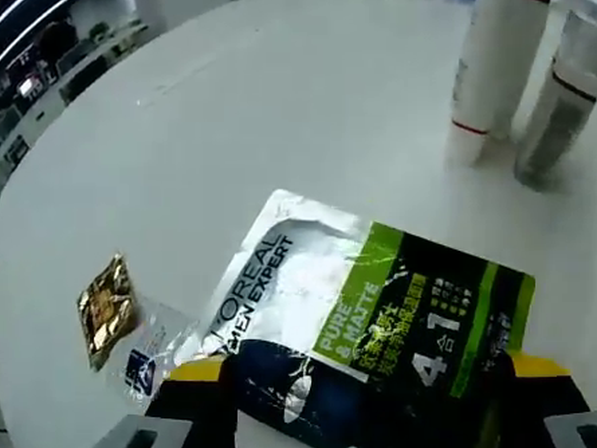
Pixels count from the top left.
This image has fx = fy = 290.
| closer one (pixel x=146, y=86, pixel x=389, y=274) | Pixel x=389, y=274 |
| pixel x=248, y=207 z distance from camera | 178 millimeters |
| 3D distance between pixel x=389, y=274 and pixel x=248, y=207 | 95 millimeters |
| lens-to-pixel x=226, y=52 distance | 370 millimeters |
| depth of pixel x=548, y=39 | 328 millimeters |
